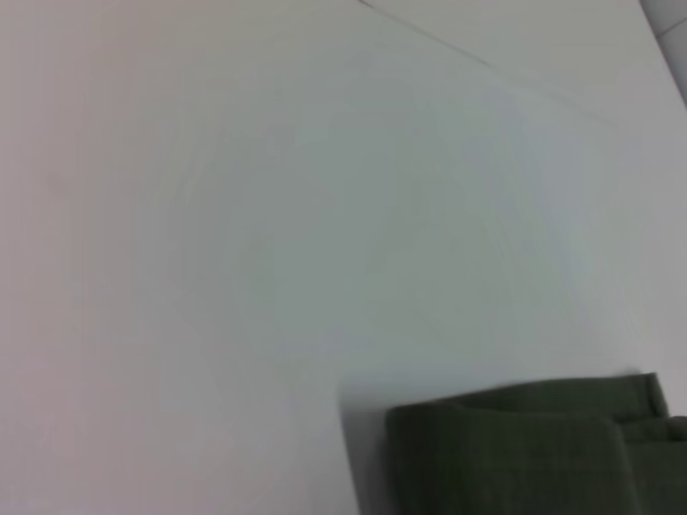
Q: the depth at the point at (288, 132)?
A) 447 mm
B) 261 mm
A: B
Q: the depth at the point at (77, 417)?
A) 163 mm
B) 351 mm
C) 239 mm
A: A
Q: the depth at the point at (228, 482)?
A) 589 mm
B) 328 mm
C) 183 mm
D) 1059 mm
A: C
